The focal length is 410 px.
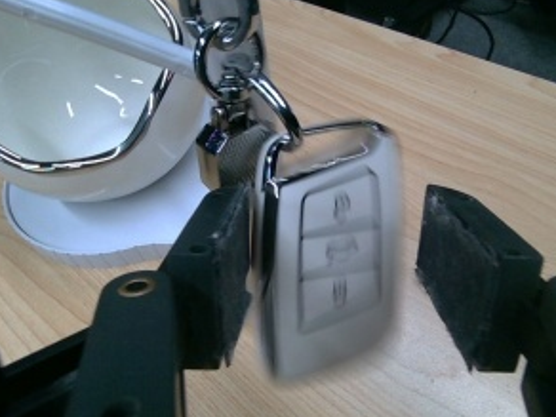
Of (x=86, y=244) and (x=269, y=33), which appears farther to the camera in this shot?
(x=269, y=33)

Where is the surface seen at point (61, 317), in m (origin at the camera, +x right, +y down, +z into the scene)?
(-0.118, 0.059, 0.232)

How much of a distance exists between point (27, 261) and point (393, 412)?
22.5 centimetres

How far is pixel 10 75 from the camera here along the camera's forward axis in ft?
0.808

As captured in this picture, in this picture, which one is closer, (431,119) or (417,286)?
(417,286)

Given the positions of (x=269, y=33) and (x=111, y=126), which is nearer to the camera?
(x=111, y=126)

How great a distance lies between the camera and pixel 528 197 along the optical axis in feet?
0.779

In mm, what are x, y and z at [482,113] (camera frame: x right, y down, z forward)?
(146, -68, 285)

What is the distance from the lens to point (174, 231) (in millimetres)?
241

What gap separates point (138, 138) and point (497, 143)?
0.733ft

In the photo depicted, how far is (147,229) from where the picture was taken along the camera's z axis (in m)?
0.245

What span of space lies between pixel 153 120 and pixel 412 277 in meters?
0.156

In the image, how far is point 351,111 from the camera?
304 millimetres

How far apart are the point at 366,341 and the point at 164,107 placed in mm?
164

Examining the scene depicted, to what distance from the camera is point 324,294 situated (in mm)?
90

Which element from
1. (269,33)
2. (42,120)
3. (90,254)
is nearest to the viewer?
(90,254)

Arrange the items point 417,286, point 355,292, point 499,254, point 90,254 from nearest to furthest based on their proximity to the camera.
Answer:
1. point 499,254
2. point 355,292
3. point 417,286
4. point 90,254

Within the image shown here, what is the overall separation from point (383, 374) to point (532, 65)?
1426 mm

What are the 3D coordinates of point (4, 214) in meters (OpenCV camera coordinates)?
(-0.183, 0.004, 0.287)

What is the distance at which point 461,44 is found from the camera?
4.519 feet

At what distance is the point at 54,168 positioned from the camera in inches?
8.04

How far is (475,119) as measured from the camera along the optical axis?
283 mm

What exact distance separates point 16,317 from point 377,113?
262 mm
